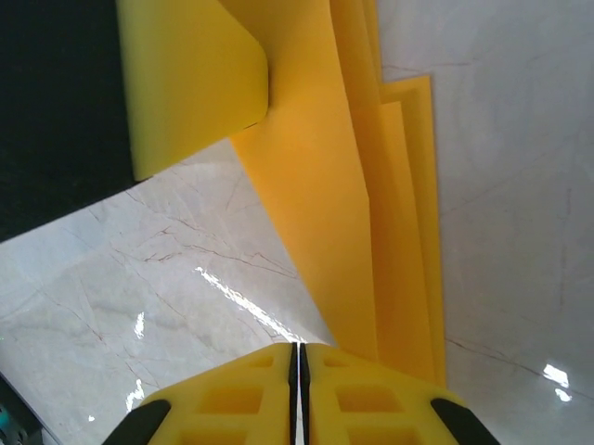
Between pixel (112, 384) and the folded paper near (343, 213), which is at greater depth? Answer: pixel (112, 384)
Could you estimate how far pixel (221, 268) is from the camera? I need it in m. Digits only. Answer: 0.113
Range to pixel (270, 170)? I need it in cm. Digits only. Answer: 8.8
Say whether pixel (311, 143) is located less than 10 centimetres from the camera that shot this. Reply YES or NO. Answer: YES.
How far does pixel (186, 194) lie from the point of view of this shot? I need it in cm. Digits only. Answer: 11.1
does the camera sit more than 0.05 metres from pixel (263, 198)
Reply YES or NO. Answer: YES.
